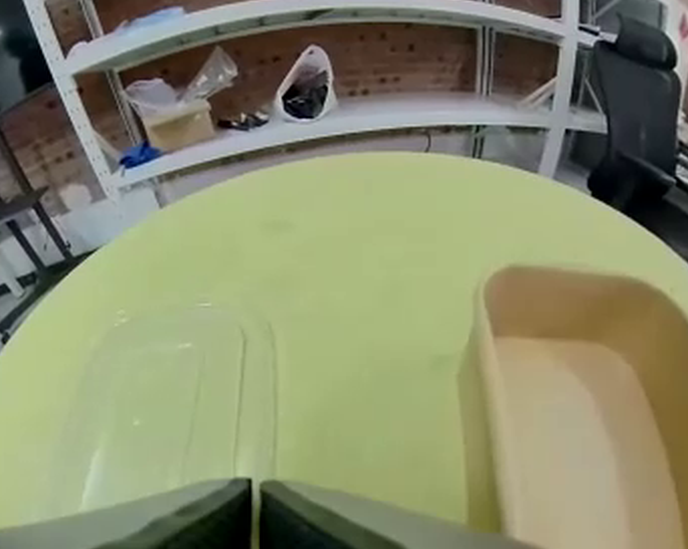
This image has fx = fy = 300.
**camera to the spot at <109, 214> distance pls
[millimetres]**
1496 millimetres

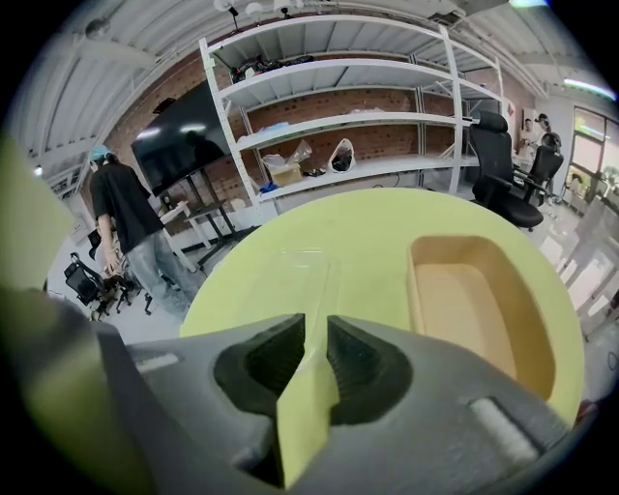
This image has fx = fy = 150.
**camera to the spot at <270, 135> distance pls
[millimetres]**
856 millimetres

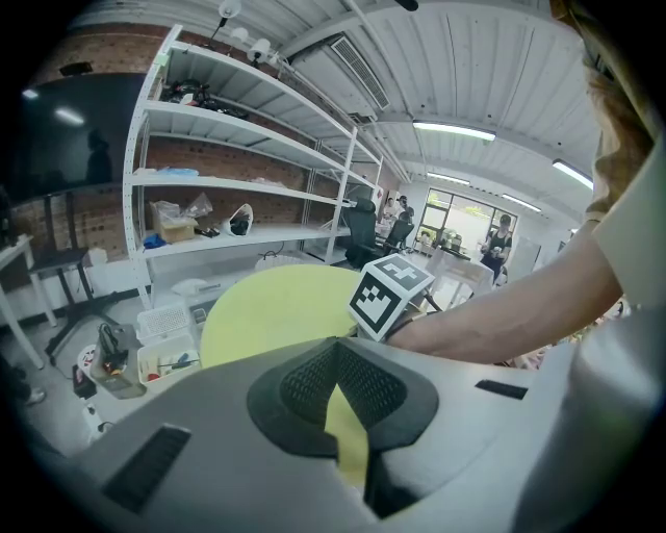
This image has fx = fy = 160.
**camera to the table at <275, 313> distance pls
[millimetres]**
343 millimetres

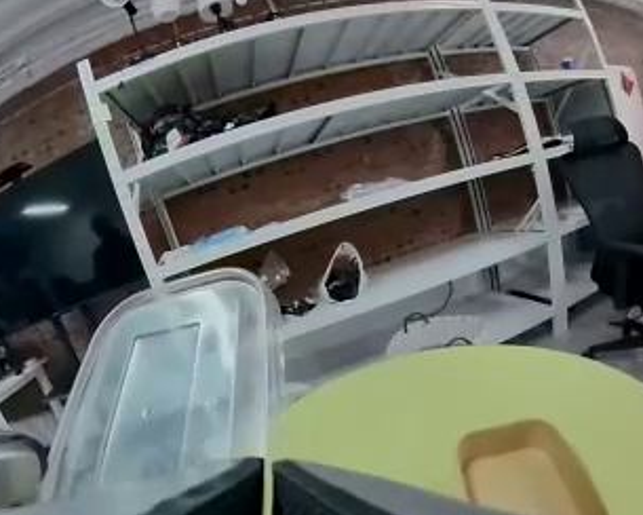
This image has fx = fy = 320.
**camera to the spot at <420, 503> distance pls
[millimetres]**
65 millimetres

